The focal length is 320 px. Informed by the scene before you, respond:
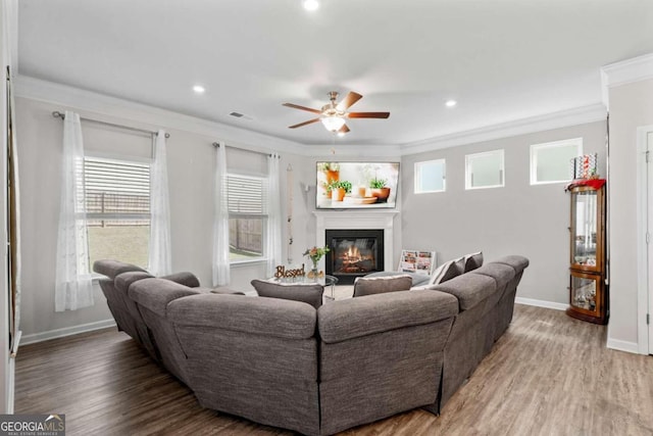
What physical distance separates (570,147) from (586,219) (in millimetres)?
1116

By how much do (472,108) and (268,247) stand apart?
381 centimetres

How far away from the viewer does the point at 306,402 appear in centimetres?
181

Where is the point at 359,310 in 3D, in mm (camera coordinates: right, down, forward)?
(183, 513, 1761)

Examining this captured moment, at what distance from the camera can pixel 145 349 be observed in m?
3.13

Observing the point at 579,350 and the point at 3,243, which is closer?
the point at 3,243

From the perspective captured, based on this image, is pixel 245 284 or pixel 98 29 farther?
pixel 245 284

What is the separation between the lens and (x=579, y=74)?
328cm

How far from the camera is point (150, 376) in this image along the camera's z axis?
2.62 m

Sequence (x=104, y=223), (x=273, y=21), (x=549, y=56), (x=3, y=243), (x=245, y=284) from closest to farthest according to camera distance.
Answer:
(x=3, y=243) < (x=273, y=21) < (x=549, y=56) < (x=104, y=223) < (x=245, y=284)

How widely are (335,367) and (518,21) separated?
9.05 ft

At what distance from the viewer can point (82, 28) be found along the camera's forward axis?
8.19 ft

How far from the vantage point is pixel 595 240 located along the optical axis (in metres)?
3.94

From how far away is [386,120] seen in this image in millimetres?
4758

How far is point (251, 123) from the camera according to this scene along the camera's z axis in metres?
4.87

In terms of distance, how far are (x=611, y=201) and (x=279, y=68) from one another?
359 cm

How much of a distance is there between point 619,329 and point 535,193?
2157 millimetres

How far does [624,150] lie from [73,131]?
227 inches

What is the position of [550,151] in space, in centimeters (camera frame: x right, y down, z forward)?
(330, -98, 469)

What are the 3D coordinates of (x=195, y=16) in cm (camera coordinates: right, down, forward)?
(-96, -147, 233)

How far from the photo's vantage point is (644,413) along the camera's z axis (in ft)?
6.98

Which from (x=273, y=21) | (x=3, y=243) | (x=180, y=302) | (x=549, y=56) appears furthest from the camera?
(x=549, y=56)

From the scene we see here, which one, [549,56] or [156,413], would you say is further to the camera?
[549,56]
